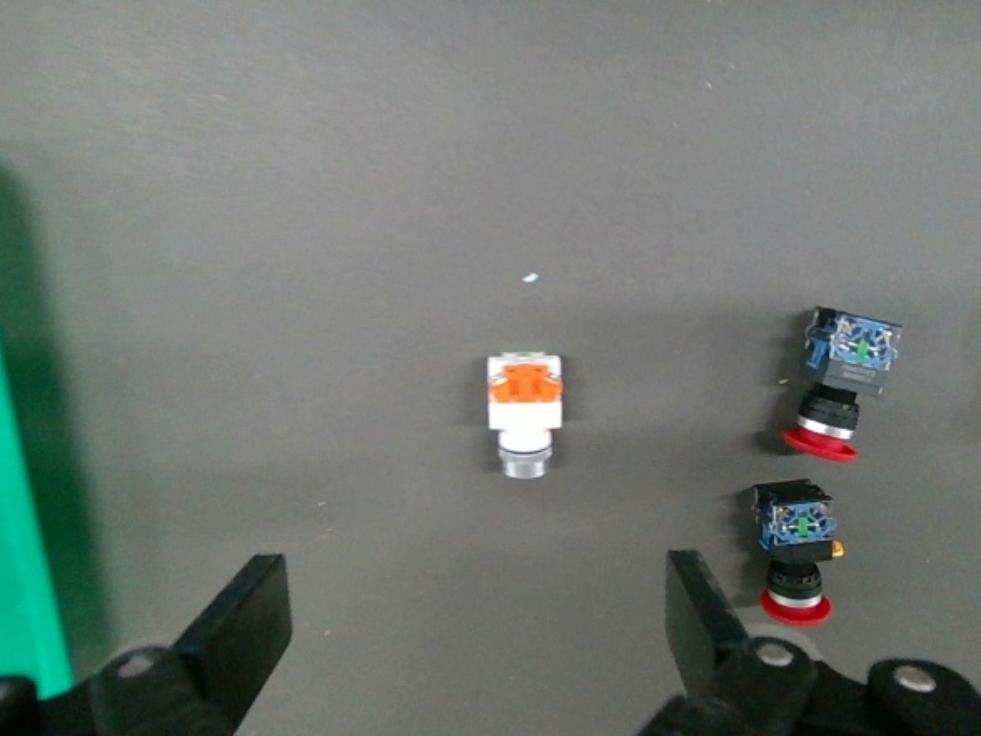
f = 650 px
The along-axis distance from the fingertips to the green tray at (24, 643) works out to 0.21 m.
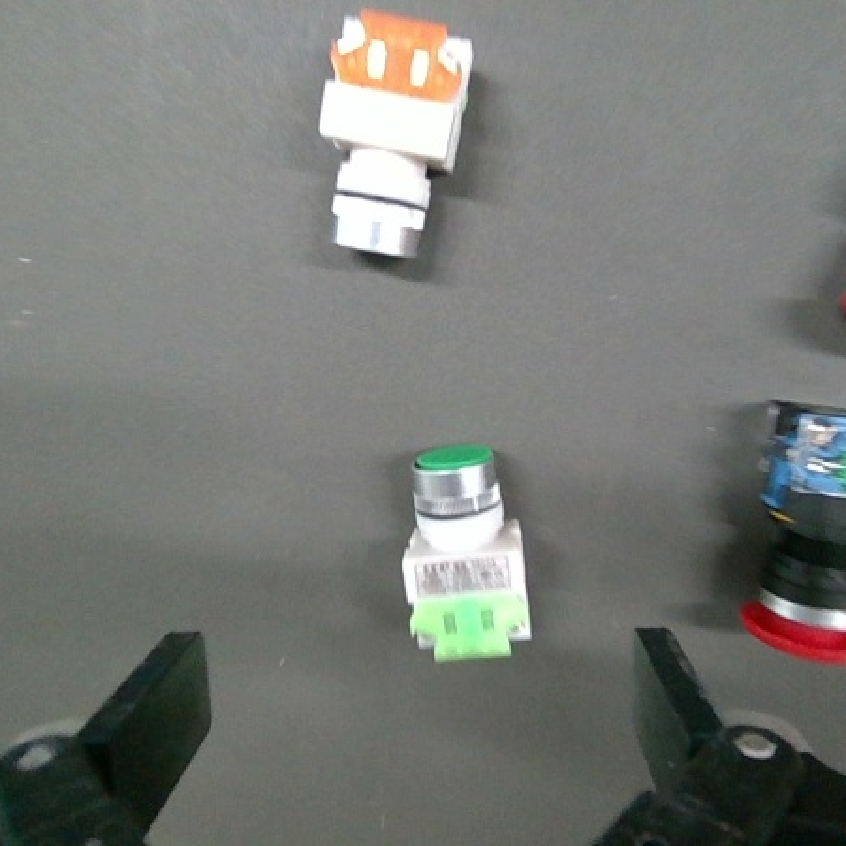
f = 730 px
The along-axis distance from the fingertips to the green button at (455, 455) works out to 0.07 m.
